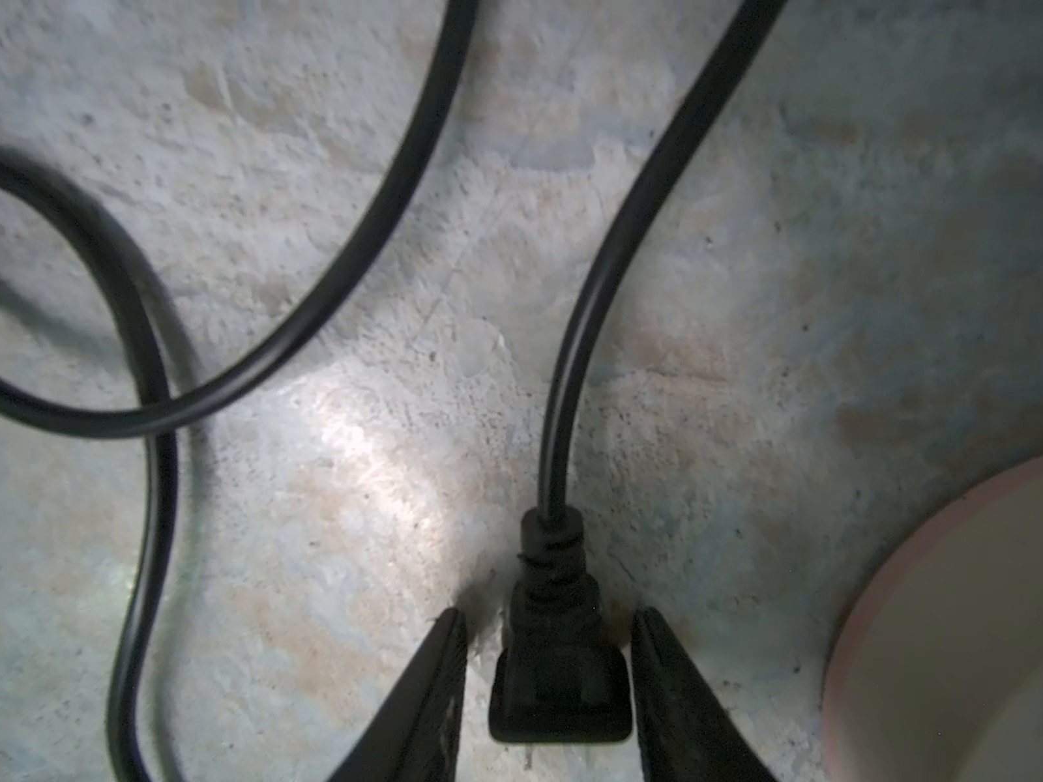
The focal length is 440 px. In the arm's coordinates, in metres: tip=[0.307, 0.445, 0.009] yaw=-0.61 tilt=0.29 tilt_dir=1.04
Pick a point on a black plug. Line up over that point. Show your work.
Black plug: pixel (557, 669)
Spot straight below the gripper: (541, 638)
Error right in the picture ≈ 0.004 m
Error up in the picture ≈ 0.005 m (measured in the arm's xy plane; from this camera angle, the point appears below the landing spot)
Picture right, in the arm's axes = (cos(yaw), sin(yaw)) = (cos(-0.61), sin(-0.61)) = (0.820, -0.573)
Picture up, in the arm's axes = (-sin(yaw), cos(yaw)) = (0.573, 0.820)
Move = error right × picture right + error up × picture up = 0.004 × (0.820, -0.573) + 0.005 × (0.573, 0.820) = (0.006, 0.002) m
New position = tip + move = (0.307, 0.445) + (0.006, 0.002) = (0.313, 0.447) m
Distance to move = √(0.006² + 0.002²) = 0.006 m
Already lined up (within 0.02 m)? 0.006 < 0.02, so yes
